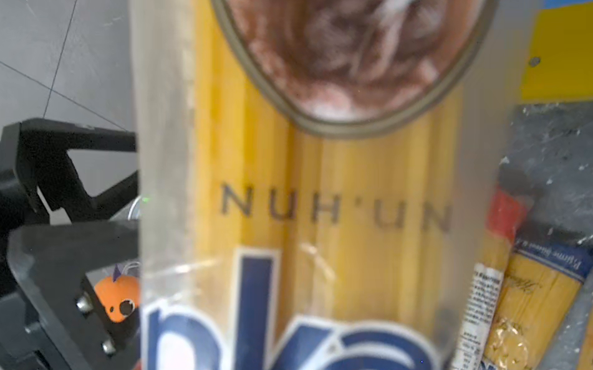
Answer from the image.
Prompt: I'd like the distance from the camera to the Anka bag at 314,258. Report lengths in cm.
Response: 4.7 cm

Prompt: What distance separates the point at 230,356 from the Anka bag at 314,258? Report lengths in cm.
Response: 1.4 cm

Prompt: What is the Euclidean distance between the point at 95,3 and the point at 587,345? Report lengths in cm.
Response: 88.6 cm

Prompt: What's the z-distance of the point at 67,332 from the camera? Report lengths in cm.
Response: 13.4 cm

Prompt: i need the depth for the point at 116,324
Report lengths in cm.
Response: 15.6 cm

